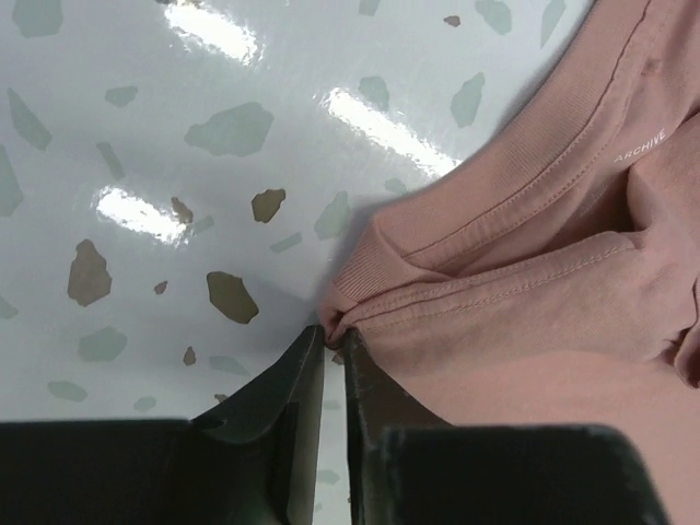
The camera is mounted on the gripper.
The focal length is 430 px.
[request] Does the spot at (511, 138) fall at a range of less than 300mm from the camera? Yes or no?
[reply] yes
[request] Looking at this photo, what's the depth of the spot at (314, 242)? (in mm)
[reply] 140mm
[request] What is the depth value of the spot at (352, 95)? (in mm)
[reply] 127mm
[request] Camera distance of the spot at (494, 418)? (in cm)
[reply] 18.3cm
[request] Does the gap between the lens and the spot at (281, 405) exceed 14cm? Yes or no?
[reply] no
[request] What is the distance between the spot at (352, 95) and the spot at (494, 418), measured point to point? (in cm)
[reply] 14.3cm
